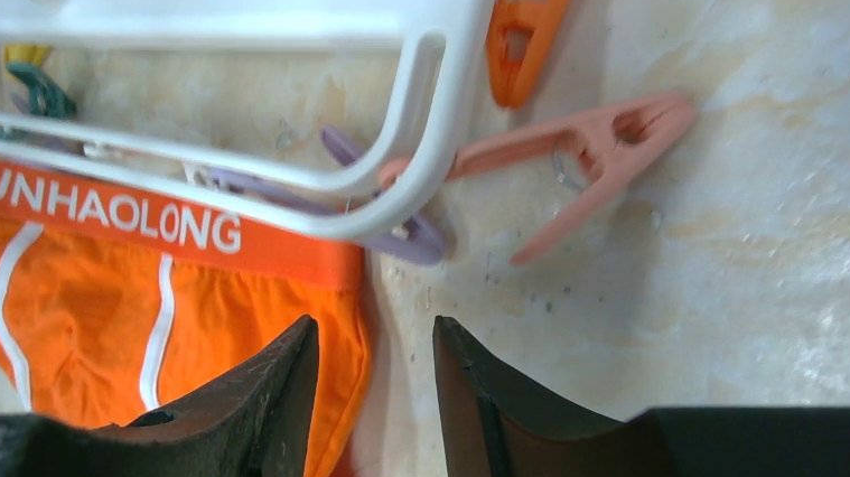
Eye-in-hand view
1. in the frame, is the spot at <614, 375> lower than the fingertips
Yes
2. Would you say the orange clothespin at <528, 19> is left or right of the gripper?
Right
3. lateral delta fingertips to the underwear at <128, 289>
13.6 centimetres to the left
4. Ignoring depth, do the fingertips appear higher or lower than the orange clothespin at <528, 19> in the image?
Lower
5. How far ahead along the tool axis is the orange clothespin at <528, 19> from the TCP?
About 5.2 centimetres
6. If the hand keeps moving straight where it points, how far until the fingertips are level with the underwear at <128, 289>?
About 7.3 centimetres
